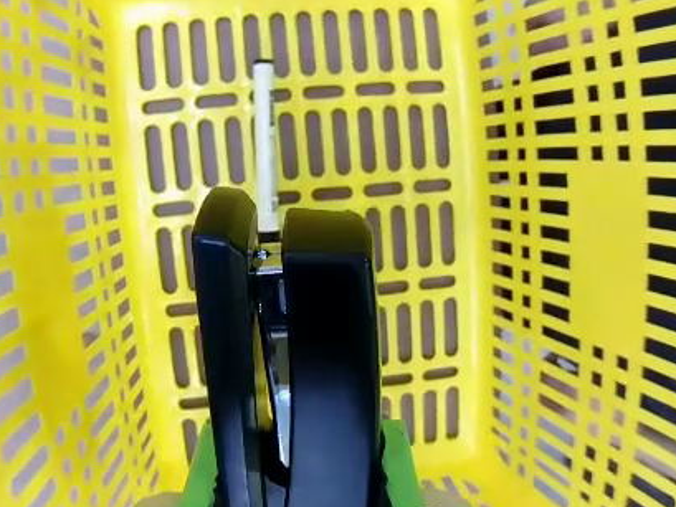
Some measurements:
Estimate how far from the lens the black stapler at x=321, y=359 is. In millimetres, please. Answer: 109 mm
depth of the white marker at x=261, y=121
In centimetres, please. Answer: 28.9 cm
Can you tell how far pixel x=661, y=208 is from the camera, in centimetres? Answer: 19.4 cm
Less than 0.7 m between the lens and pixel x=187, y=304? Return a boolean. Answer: true
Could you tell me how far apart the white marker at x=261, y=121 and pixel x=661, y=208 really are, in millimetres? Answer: 187 mm
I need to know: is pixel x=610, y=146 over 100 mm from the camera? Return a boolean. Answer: true
